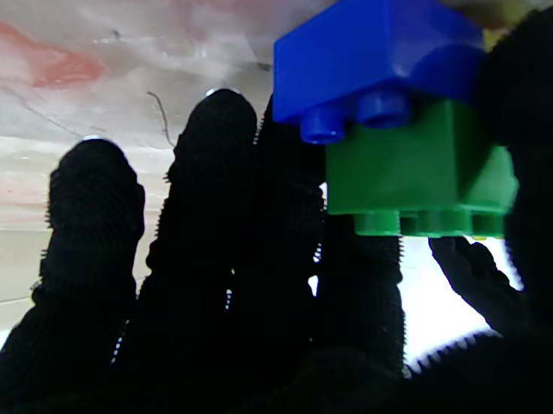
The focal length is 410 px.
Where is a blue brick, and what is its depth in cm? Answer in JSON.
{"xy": [389, 48], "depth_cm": 6.9}
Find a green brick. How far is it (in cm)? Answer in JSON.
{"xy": [423, 182], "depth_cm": 7.9}
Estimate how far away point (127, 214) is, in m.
0.09
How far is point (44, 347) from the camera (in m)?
0.09
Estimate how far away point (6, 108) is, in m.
0.13
